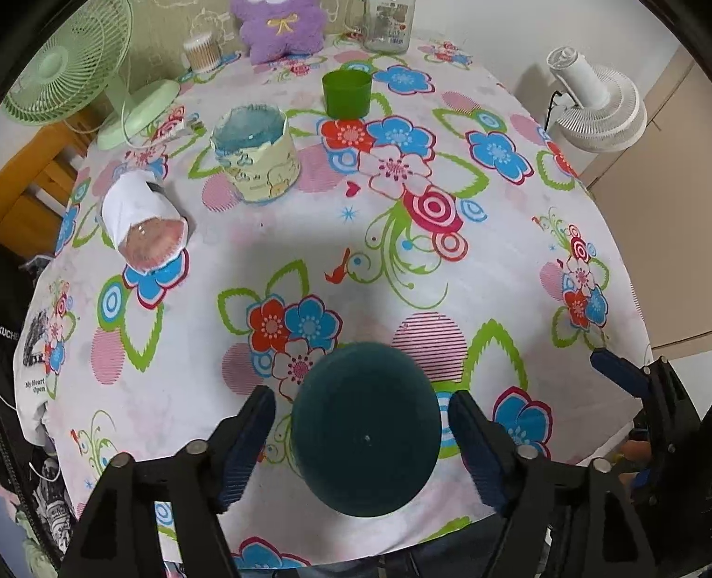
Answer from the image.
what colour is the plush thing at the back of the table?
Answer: it's purple, with a little yellow bow.
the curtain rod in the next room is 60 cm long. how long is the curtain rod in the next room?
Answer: 60 cm
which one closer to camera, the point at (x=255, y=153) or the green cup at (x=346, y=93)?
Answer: The point at (x=255, y=153).
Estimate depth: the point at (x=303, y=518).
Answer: The depth is 15 centimeters.
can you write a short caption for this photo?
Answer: a robot gripper hovers over a table with a bright patterned cloth and a few scattered items.
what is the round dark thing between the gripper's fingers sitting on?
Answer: it's over the flowery cloth on the table.
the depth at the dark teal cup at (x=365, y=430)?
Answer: The camera is 8 centimeters from the dark teal cup at (x=365, y=430).
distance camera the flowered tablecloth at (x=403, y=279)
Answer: Close to 21 centimeters.
